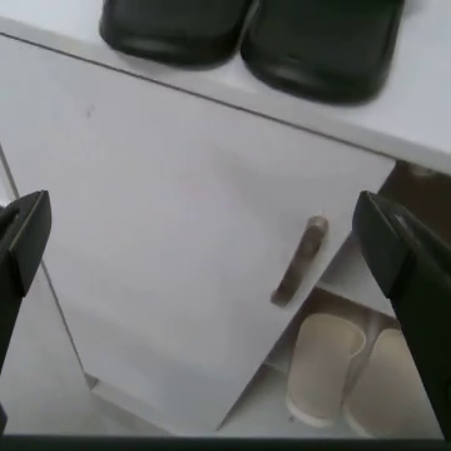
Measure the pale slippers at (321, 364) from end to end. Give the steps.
Actual size ≈ 15.2 cm
Edges: (300, 420), (340, 317)
Size in the image = √((340 - 300)² + (420 - 317)²) = 110 px
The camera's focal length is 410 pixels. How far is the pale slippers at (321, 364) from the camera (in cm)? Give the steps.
Depth = focal length · actual size / size in the image = 410 · 15.2 / 110 = 56.7 cm
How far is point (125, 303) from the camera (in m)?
0.45
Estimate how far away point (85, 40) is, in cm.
22.4
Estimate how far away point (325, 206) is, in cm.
24.1
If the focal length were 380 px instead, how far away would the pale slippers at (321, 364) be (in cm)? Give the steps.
Depth = focal length · actual size / size in the image = 380 · 15.2 / 110 = 52.5 cm
